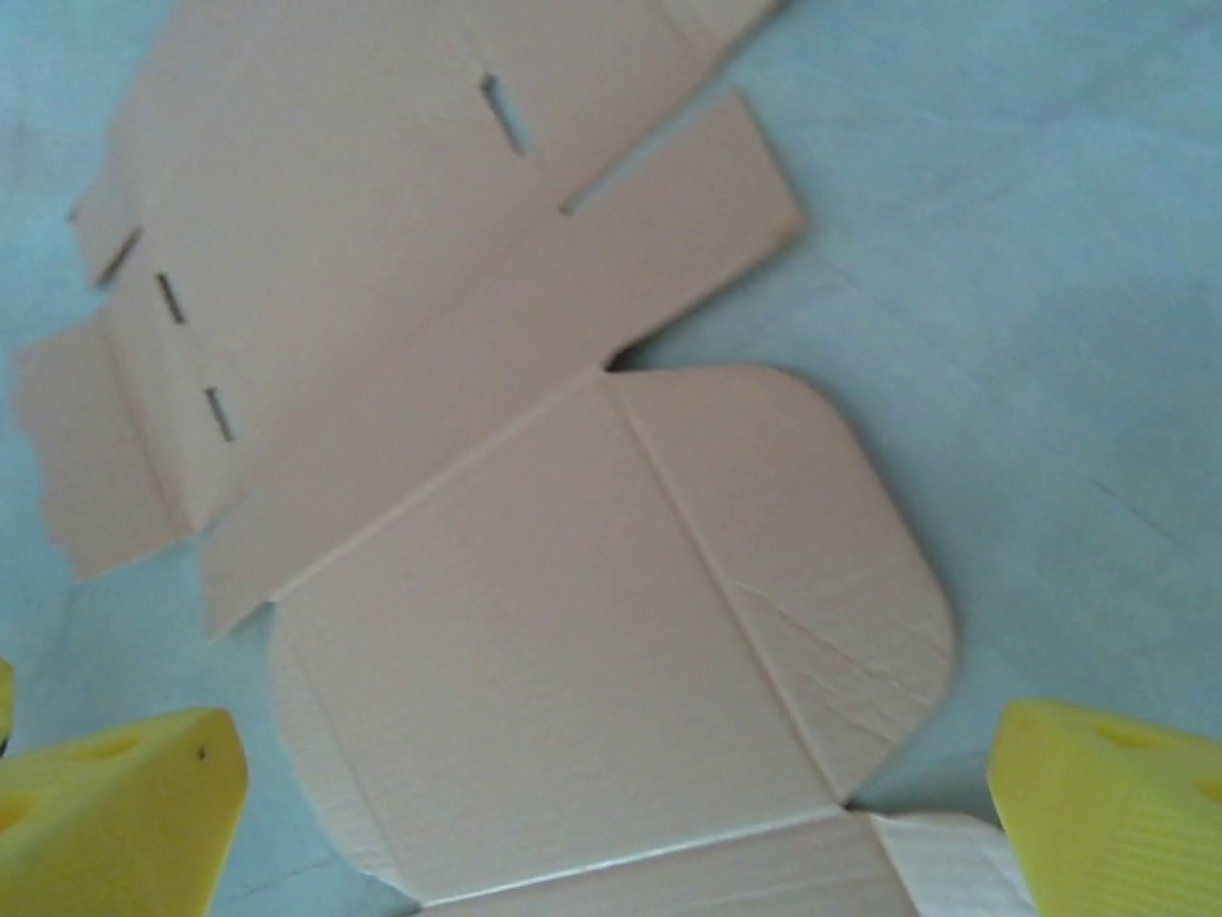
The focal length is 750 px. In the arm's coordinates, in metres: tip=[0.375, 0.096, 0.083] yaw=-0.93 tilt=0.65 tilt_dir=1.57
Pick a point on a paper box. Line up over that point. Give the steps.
Paper box: pixel (575, 612)
Where the gripper would land: (791, 608)
Offset right in the image: about -0.053 m
Offset up in the image: about -0.008 m
Image right, in the arm's axes = (cos(yaw), sin(yaw)) = (cos(-0.93), sin(-0.93)) = (0.598, -0.802)
Image up, in the arm's axes = (-sin(yaw), cos(yaw)) = (0.802, 0.598)
Move = offset right * image right + offset up * image up = -0.053 * (0.598, -0.802) + (-0.008) * (0.802, 0.598) = (-0.038, 0.038) m
Target = tip + move = (0.375, 0.096) + (-0.038, 0.038) = (0.337, 0.134) m
Distance to move = sqrt((-0.038)^2 + 0.038^2) = 0.054 m
Already lined up (within 0.02 m)? 0.054 >= 0.02, so no
